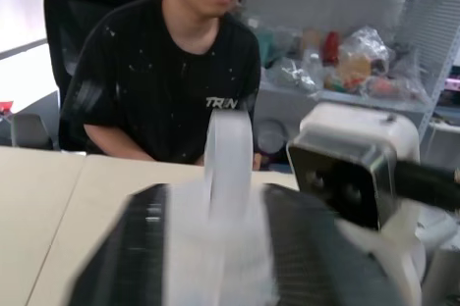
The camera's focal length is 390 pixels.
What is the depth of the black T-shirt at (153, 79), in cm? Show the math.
Physical size ≈ 42.5 cm
Edges: (78, 65), (255, 98)
Size in the image = √((255 - 78)² + (98 - 65)²) = 180 px
Distance from the camera = focal length × physical size / size in the image = 390 × 42.5 / 180 = 92.1 cm
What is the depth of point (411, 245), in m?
0.17
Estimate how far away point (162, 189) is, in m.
0.09
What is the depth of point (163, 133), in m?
0.91
